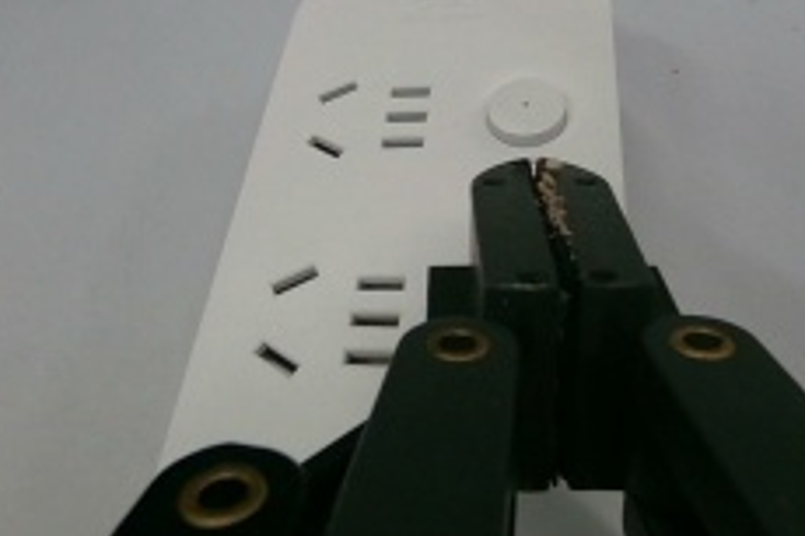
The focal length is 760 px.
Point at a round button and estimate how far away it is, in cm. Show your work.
Position in the image: (526, 103)
Endpoints: (488, 112), (565, 112)
Size in the image = 565 - 488 = 77 px
Physical size ≈ 1.3 cm
Distance = focal length * physical size / size in the image = 760 * 1.3 / 77 = 12.8 cm
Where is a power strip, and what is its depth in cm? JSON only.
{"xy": [446, 68], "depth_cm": 14.2}
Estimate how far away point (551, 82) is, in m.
0.137
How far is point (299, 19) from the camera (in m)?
0.156
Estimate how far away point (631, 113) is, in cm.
17.1
